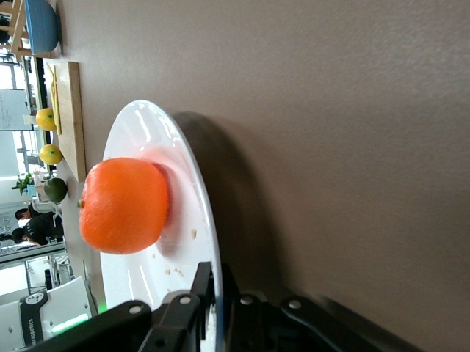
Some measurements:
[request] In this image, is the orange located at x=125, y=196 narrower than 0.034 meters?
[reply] nope
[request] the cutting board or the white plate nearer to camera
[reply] In this photo, of the cutting board and the white plate, the one closer to the camera is the white plate.
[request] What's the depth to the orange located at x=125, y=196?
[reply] From where the picture was taken, the orange located at x=125, y=196 is about 0.186 meters away.
